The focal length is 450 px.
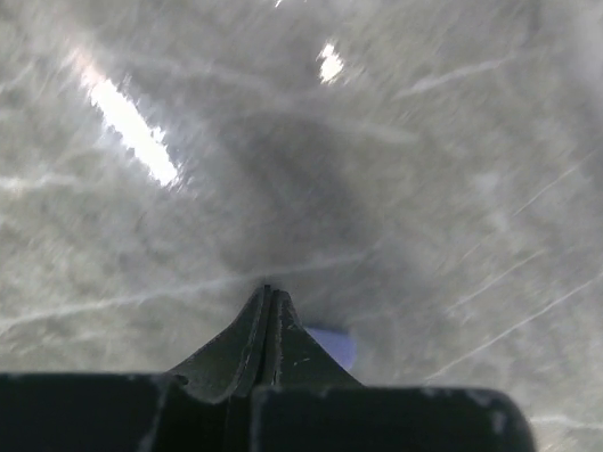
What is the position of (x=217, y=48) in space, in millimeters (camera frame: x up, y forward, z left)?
(48, 123, 23)

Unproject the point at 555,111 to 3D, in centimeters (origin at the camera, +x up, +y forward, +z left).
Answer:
(3.4, 13.6, -7.6)

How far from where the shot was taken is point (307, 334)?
10.1 cm

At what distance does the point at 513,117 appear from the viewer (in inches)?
5.33

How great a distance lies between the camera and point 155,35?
0.397ft

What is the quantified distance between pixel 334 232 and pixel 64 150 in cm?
8.5

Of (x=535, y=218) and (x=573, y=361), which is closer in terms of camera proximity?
(x=535, y=218)

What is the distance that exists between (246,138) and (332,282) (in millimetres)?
56

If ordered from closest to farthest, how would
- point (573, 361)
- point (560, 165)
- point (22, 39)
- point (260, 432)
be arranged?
1. point (260, 432)
2. point (22, 39)
3. point (560, 165)
4. point (573, 361)

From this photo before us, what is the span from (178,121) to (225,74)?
0.019m

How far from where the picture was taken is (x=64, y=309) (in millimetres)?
149

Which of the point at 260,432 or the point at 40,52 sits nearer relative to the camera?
the point at 260,432

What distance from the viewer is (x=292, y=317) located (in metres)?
0.114

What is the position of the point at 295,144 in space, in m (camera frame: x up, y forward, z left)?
(0.024, 0.134, 0.002)

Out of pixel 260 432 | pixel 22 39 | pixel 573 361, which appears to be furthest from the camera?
pixel 573 361

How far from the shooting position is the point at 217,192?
0.138 m

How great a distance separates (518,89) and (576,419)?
14.0 centimetres

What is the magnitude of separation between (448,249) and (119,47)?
0.384 feet

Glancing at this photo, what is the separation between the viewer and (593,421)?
184 mm

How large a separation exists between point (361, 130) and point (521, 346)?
104 millimetres

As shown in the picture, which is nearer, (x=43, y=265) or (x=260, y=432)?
(x=260, y=432)

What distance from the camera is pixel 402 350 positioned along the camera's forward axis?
0.164m

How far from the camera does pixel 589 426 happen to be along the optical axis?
0.185m
